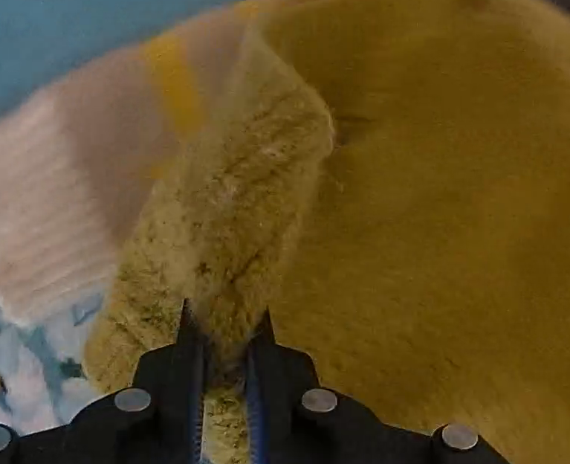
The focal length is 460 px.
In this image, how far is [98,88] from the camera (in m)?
0.139

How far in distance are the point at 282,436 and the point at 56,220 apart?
0.359ft

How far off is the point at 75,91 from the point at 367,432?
0.434ft

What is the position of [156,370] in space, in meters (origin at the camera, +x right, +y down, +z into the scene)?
(-0.024, 0.028, 0.085)

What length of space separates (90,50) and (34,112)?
0.104ft

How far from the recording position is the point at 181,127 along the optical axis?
6.22 inches

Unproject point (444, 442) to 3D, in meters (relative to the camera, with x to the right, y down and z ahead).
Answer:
(0.027, 0.035, 0.068)

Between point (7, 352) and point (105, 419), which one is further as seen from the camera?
point (7, 352)

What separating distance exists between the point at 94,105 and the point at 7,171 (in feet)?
0.122

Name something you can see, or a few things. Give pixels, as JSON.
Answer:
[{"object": "mustard-yellow sweater", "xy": [471, 204]}]

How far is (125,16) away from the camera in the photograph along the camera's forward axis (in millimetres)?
146

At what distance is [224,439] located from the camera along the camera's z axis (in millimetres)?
107

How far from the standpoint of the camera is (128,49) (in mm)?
145

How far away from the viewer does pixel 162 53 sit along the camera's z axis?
0.490 ft

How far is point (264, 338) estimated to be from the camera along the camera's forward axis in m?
0.096

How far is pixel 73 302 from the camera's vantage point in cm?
15.7

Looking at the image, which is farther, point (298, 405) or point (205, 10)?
point (205, 10)
